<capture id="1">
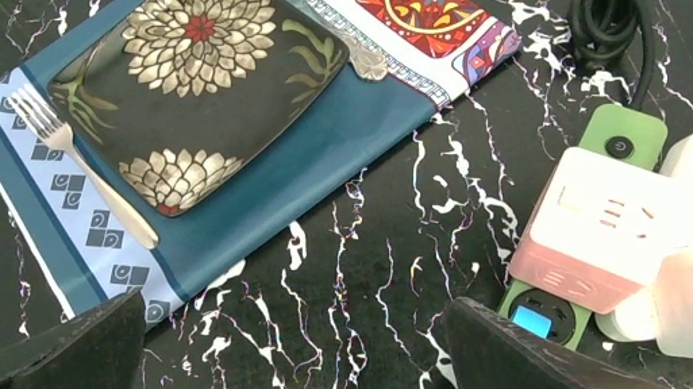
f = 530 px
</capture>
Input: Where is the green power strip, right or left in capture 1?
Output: Right.
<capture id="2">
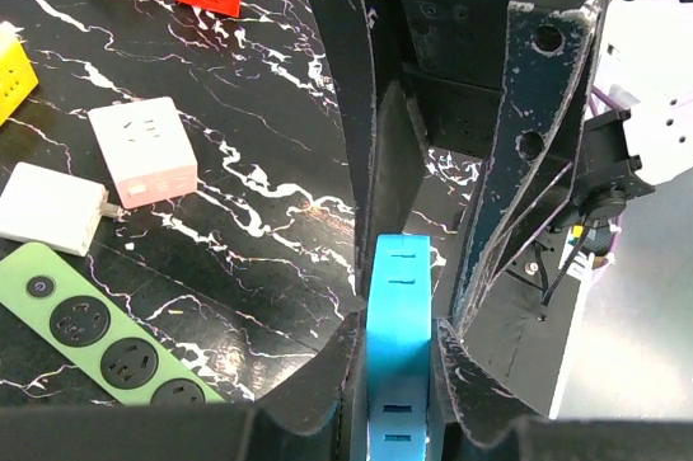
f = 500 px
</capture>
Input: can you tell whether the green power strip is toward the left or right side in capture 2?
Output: Left.
